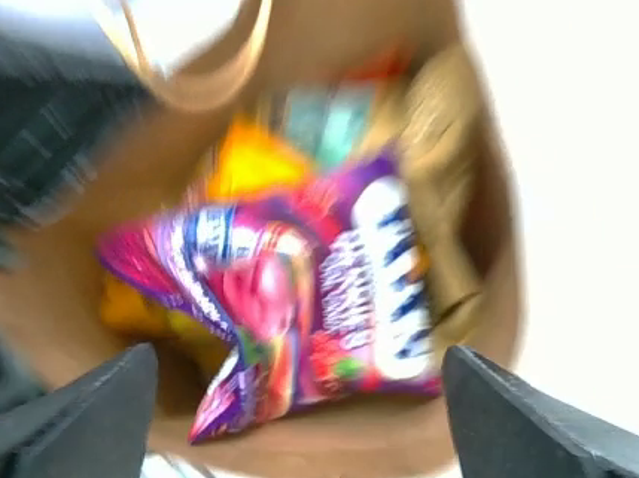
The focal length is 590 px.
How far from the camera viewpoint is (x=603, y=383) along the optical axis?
486 millimetres

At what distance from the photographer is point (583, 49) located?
1.860 ft

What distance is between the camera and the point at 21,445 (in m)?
0.080

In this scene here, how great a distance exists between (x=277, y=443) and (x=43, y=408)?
17.3cm

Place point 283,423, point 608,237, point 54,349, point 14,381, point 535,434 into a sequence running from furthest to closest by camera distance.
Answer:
1. point 608,237
2. point 14,381
3. point 283,423
4. point 54,349
5. point 535,434

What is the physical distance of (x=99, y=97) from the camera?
0.739ft

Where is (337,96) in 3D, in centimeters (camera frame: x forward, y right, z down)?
(34.5, 1.0, -8.2)

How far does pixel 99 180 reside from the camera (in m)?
0.280

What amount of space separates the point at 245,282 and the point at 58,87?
0.110 m

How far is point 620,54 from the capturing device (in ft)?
1.845

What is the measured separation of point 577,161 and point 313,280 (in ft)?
1.199

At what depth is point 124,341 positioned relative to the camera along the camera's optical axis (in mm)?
318

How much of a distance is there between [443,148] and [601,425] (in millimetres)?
260

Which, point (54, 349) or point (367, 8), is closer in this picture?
point (54, 349)

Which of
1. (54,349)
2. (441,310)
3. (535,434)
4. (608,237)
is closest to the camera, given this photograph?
(535,434)

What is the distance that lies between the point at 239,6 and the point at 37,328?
0.164m

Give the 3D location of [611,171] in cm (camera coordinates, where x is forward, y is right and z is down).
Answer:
(53.4, 26.1, -5.9)

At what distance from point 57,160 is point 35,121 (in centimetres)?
1.7

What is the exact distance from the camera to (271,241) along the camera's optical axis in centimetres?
27.0

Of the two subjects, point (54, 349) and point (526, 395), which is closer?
point (526, 395)

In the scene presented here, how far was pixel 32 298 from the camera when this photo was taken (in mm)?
253

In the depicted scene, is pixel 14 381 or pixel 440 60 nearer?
pixel 440 60

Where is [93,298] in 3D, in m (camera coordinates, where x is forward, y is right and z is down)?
(0.305, -0.120, 0.032)
